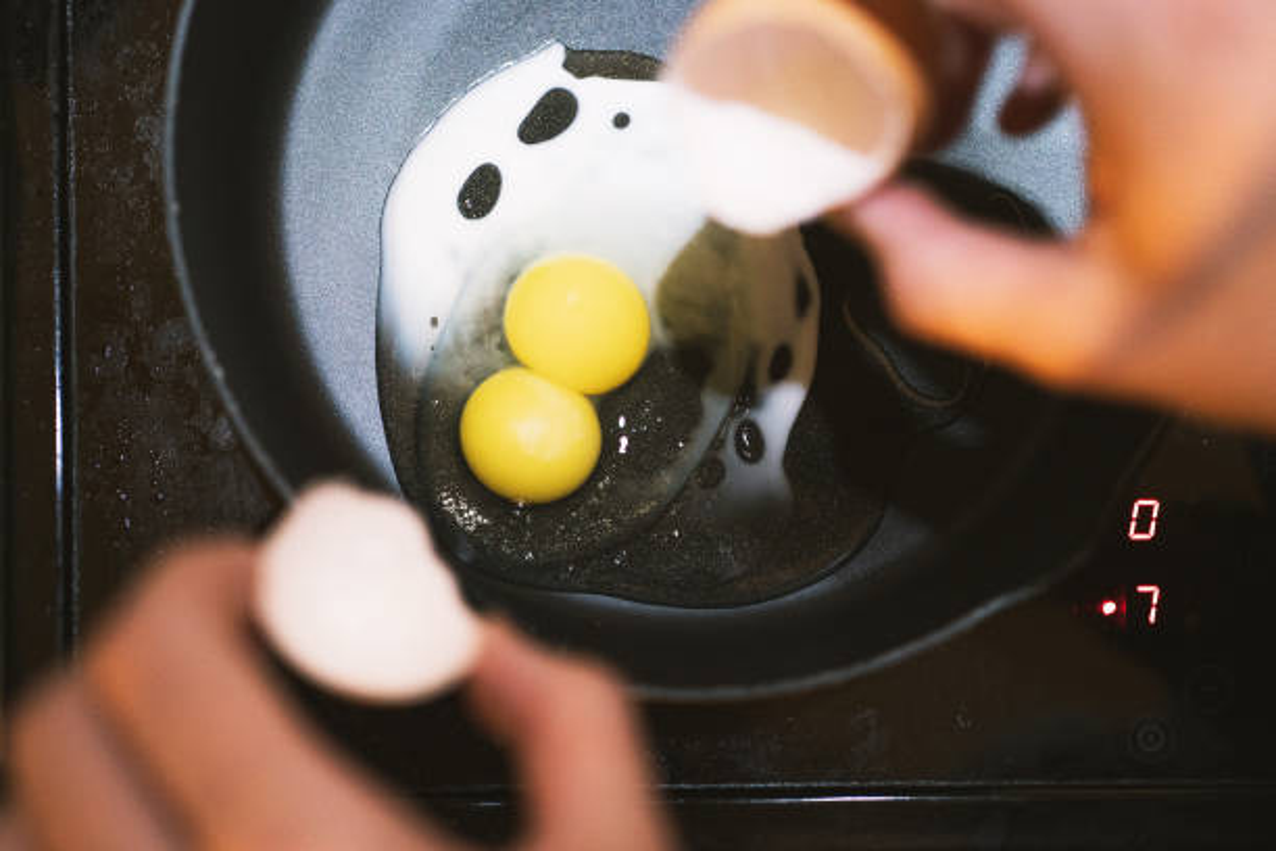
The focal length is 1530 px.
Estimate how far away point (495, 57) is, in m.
0.382
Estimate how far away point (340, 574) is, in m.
0.286
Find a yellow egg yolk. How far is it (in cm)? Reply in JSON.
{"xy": [578, 324], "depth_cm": 36.4}
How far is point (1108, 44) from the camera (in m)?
0.299
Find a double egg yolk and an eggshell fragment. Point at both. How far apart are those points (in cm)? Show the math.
Double egg yolk: at (555, 378), depth ~ 36.9 cm
Eggshell fragment: at (363, 599), depth ~ 28.3 cm
Offset across the image ~ 5.3 cm
Depth offset = 36.9 - 28.3 = 8.6 cm
Straight-line distance = sqrt(offset across the image**2 + depth offset**2) = sqrt(5.3**2 + 8.6**2) = 10.1 cm
